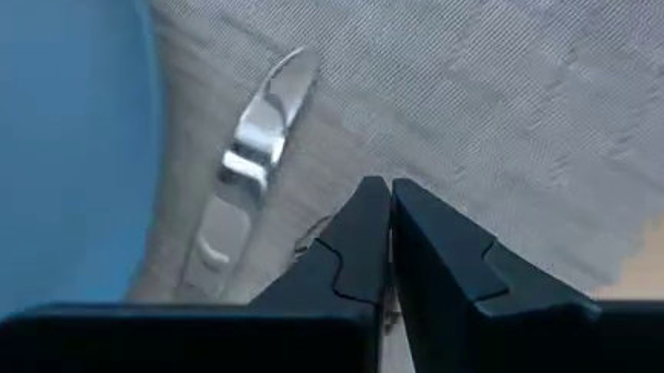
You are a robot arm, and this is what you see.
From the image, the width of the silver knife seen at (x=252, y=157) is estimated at 19 mm.
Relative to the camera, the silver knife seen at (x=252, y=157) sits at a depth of 174 mm.
